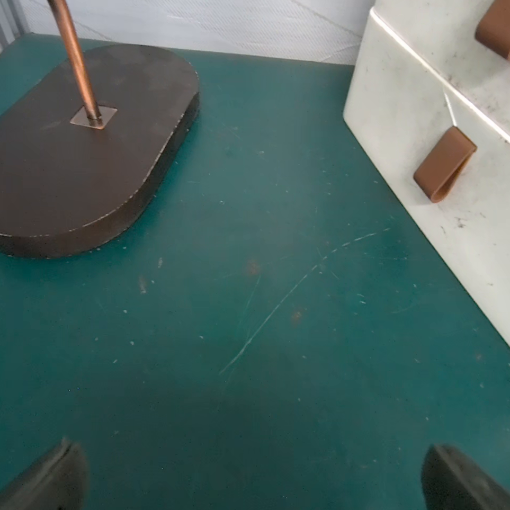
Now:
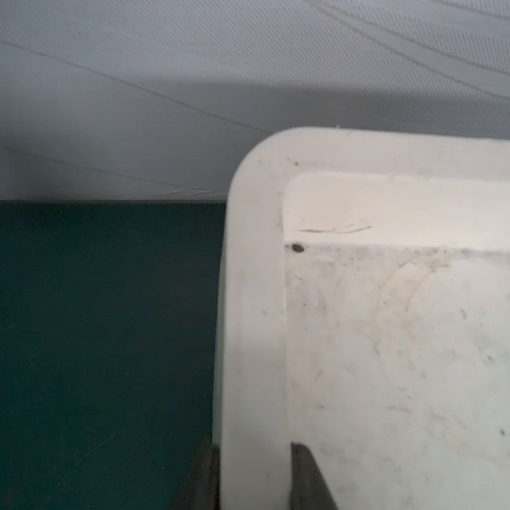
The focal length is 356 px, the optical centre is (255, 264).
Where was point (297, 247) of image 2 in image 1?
out of view
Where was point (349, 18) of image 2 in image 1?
out of view
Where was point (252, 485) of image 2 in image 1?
moved
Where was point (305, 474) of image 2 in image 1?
on the gripper
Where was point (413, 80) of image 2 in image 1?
out of view
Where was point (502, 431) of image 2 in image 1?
out of view
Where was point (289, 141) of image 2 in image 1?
out of view
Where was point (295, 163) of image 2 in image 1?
out of view
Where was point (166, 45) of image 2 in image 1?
out of view
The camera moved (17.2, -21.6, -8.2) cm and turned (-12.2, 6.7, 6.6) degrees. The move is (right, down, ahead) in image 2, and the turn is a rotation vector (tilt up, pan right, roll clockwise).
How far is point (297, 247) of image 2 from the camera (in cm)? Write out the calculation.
In image 1: out of view, so can't triangulate
Estimated depth ≈ 13.6 cm
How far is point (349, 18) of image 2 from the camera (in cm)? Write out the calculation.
In image 1: out of view, so can't triangulate
Estimated depth ≈ 26.6 cm
